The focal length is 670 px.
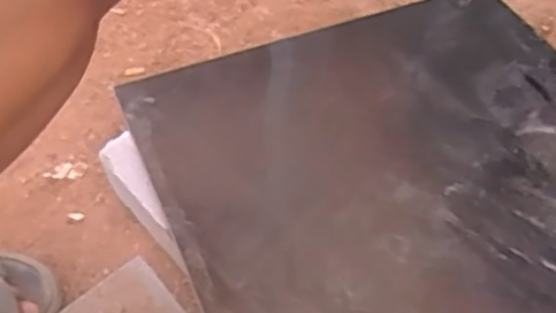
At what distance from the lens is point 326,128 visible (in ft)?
2.24

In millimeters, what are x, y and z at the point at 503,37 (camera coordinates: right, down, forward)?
(260, -137, 752)

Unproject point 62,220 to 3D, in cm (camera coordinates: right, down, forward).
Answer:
(-23.0, 6.8, 73.6)

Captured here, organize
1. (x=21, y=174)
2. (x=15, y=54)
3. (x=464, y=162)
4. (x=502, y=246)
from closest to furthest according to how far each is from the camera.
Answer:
(x=15, y=54), (x=502, y=246), (x=464, y=162), (x=21, y=174)

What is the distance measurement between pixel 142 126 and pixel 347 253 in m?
0.24

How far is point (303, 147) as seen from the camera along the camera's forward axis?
665 mm

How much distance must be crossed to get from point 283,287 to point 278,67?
0.917ft

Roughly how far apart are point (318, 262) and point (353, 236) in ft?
0.14

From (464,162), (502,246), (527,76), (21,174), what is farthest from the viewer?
(21,174)

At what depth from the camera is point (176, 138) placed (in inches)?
26.22

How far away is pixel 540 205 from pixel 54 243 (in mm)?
486

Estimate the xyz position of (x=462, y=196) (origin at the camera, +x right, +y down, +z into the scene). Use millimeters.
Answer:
(170, 37, 610)

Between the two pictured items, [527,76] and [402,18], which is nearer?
[527,76]

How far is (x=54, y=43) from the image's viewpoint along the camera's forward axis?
33.6 cm

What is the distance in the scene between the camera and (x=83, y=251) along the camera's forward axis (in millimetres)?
705

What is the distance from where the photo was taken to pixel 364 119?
26.93 inches

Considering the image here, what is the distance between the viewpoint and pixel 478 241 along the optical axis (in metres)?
0.58

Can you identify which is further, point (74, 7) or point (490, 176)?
point (490, 176)

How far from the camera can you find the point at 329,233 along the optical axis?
0.59 metres

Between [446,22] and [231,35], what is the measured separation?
0.30m

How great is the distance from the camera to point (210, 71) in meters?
0.73

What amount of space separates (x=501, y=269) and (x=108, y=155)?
0.39 m

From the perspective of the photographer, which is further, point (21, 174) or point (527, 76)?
point (21, 174)
